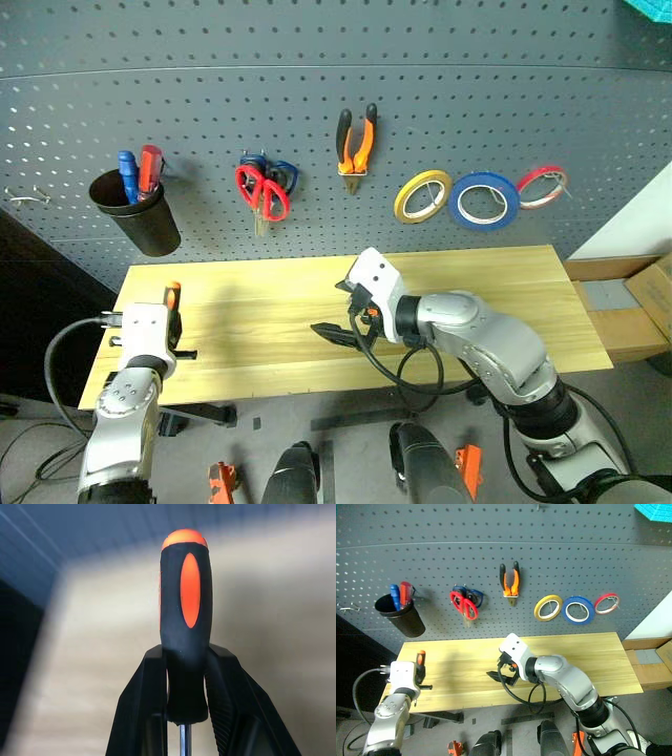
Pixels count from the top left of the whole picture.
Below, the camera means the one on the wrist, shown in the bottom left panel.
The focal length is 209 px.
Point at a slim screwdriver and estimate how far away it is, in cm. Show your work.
Position in the image: (186, 604)
Edges: (161, 642), (209, 642)
Span in pixels = 209 - 161 = 48 px
Physical span ≈ 2.0 cm
Depth = focal length * physical span / span in pixels = 209 * 2.0 / 48 = 8.7 cm
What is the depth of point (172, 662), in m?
0.088
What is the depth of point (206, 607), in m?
0.087
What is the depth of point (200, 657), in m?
0.086
